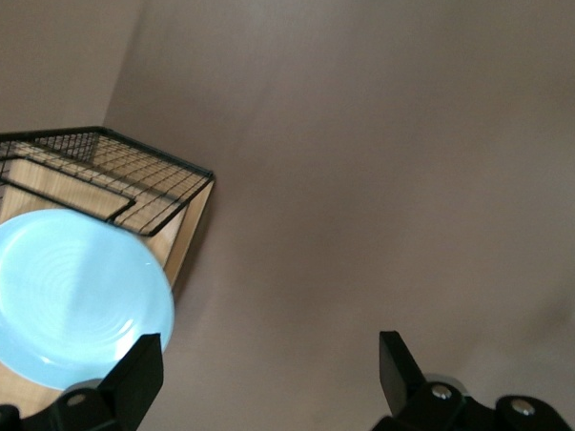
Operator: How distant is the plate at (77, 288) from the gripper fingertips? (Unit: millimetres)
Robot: 263
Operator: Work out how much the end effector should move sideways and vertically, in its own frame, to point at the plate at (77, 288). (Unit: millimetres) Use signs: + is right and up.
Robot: -191, -40
